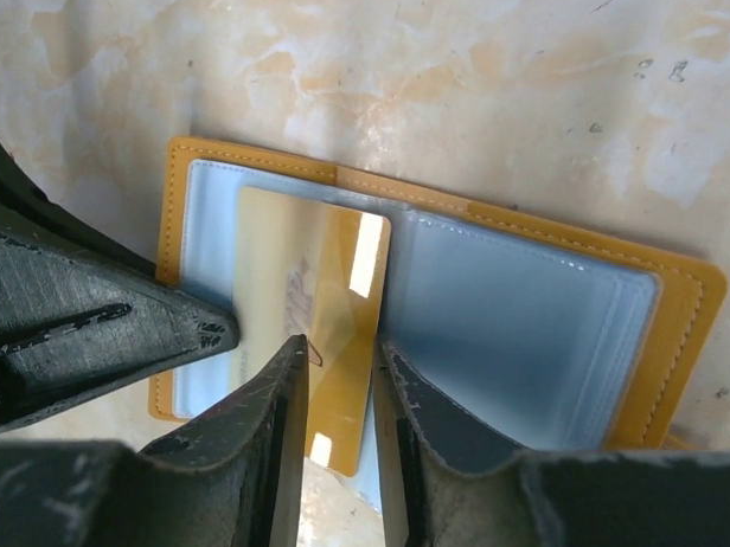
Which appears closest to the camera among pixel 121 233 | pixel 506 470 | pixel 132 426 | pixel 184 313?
pixel 506 470

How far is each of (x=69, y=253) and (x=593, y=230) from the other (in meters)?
0.14

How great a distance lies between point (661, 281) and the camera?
0.12 metres

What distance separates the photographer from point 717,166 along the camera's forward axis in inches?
4.33

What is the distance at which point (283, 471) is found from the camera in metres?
0.09

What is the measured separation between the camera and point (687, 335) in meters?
0.12

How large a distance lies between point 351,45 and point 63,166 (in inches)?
5.73

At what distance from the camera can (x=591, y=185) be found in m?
0.12

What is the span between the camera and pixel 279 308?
0.533ft

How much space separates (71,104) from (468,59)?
0.16 m

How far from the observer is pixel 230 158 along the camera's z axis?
0.16 metres

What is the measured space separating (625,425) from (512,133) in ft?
0.25

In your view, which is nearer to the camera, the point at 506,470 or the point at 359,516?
the point at 506,470

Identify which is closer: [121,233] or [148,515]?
[148,515]

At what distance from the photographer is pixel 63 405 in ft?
0.52

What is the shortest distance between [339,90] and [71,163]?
133mm

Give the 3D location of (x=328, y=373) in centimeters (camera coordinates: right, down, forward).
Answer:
(-1.1, 3.1, 15.9)

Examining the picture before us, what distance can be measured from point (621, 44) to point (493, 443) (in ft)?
0.30

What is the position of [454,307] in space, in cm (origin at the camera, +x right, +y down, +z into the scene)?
(2.4, 0.9, 13.8)

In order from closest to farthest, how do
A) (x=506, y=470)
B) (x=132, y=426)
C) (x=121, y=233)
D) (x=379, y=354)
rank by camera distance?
(x=506, y=470) < (x=379, y=354) < (x=121, y=233) < (x=132, y=426)

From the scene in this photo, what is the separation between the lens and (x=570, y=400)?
0.418 feet

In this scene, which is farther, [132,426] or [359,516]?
[132,426]

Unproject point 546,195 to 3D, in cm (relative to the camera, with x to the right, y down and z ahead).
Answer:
(4.5, -1.9, 12.7)
